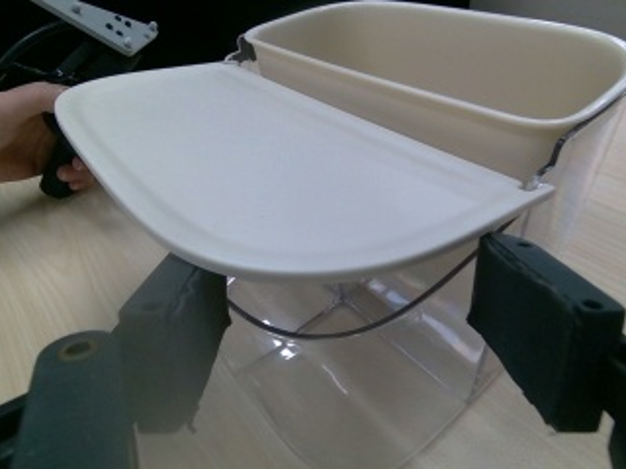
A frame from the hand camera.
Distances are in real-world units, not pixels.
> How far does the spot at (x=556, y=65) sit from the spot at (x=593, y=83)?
About 0.8 inches.
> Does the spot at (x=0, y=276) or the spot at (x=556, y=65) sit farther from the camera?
The spot at (x=0, y=276).
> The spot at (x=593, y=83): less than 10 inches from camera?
Yes.
